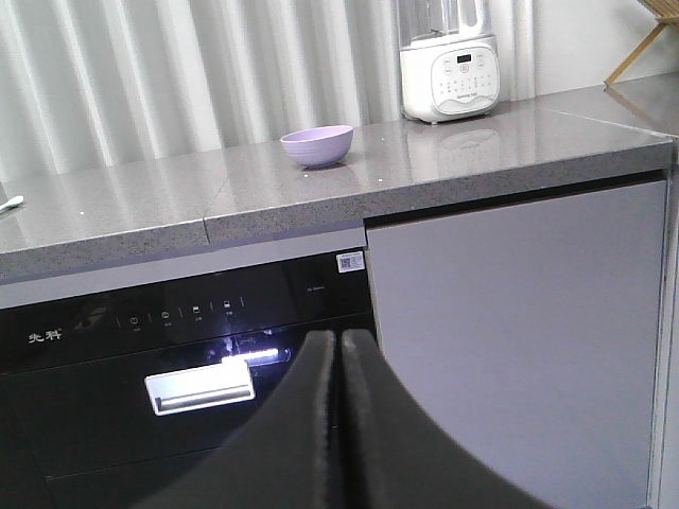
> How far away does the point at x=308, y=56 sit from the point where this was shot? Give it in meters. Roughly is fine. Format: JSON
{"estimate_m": 1.33}
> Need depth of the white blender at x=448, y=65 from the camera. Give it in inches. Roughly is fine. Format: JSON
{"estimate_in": 45}
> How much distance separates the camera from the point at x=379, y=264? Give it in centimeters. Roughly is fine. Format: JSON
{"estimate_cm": 82}
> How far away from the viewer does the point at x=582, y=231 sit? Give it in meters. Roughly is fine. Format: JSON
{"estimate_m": 0.82}
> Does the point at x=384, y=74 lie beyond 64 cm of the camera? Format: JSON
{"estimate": true}
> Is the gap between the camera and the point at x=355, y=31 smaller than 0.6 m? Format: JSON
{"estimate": false}
